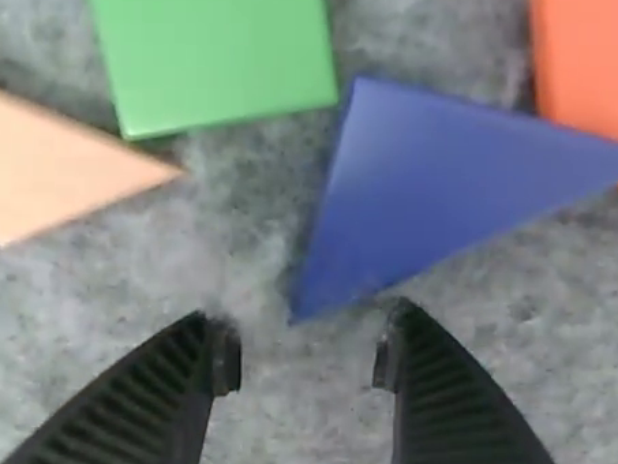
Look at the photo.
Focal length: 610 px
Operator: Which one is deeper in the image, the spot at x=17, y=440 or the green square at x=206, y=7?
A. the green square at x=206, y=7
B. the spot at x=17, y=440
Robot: B
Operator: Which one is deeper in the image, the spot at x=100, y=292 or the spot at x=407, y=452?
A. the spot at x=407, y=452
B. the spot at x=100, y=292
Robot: B
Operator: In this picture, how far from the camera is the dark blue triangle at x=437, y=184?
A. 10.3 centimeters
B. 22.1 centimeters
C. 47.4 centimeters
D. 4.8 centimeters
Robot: A
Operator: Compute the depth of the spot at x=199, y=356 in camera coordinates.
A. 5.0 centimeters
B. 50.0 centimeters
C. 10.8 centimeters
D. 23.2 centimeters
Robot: C
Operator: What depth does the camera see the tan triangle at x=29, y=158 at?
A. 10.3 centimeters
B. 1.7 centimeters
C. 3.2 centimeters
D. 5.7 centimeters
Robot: A
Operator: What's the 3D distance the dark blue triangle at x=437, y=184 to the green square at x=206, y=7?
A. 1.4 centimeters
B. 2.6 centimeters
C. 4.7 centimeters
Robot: C
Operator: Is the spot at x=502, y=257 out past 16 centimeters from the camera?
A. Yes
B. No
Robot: B
